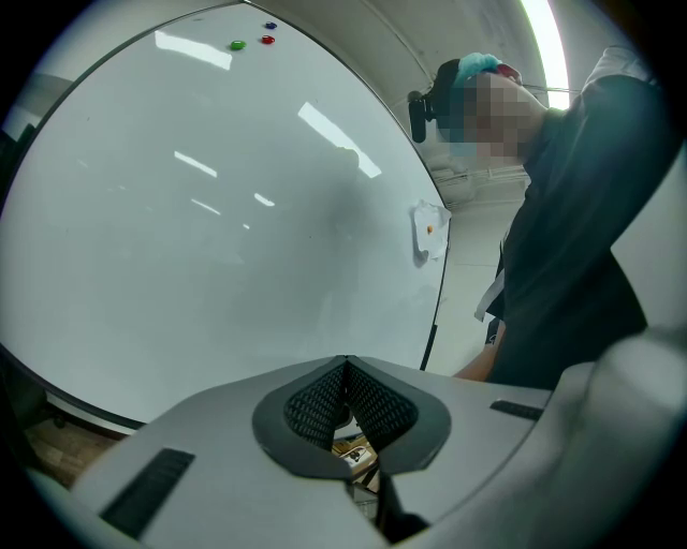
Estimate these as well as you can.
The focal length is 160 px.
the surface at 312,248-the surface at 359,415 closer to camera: the surface at 359,415
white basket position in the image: not in this picture
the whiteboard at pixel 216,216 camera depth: 16.9 cm
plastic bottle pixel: not in view
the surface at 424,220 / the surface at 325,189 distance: 42.3 cm
